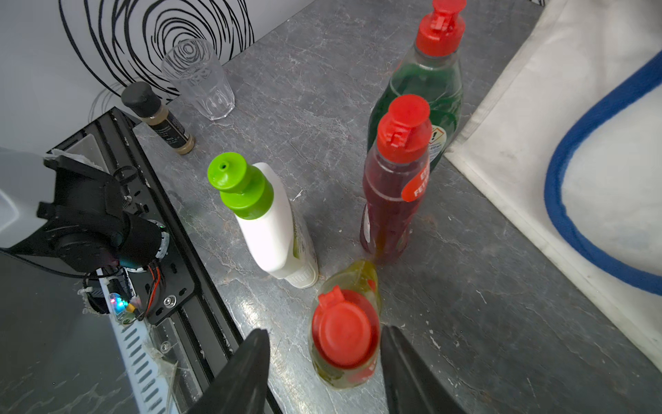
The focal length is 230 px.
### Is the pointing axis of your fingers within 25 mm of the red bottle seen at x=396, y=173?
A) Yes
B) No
B

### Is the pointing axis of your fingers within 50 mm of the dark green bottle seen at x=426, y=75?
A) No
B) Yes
A

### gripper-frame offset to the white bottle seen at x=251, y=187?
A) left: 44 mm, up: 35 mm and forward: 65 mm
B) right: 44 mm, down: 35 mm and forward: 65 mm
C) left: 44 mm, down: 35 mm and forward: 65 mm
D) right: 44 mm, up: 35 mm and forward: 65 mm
A

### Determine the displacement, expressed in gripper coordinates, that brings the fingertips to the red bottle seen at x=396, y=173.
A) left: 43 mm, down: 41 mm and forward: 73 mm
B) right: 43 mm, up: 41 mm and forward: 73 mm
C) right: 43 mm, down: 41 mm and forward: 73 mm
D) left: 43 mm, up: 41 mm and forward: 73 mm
B

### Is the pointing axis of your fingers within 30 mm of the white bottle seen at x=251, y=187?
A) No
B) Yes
A

